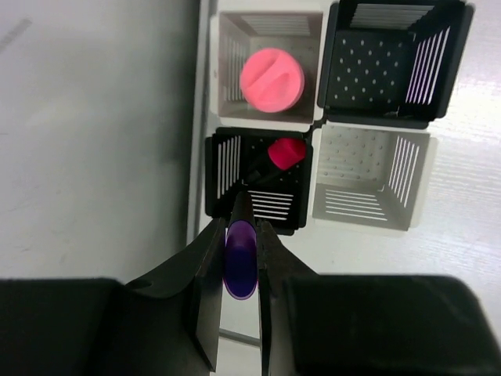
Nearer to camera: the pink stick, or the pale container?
the pink stick

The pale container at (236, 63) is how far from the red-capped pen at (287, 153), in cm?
9.2 centimetres

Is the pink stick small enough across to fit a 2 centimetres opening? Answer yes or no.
no

